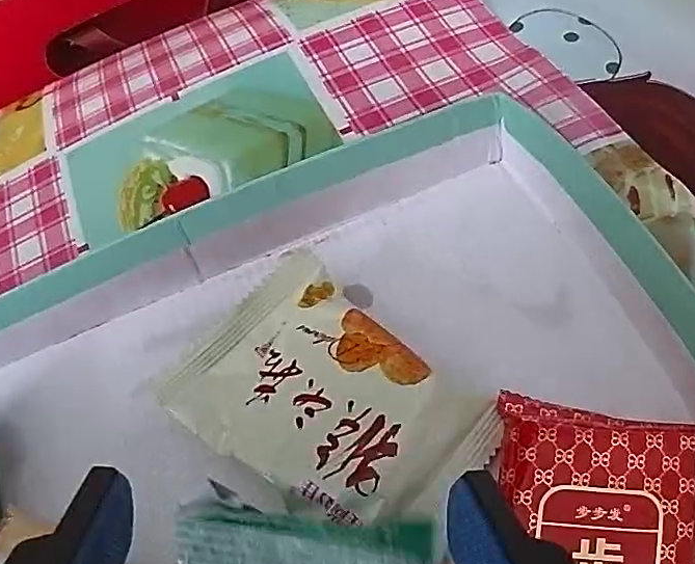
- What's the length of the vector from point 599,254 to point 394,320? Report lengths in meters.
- About 0.069 meters
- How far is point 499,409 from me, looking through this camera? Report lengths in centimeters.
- About 17.0 centimeters
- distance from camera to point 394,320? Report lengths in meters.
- About 0.201 meters
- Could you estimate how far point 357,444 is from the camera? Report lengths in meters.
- About 0.157 meters
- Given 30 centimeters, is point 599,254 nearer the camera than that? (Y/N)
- Y
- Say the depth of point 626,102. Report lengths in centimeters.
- About 24.0 centimeters
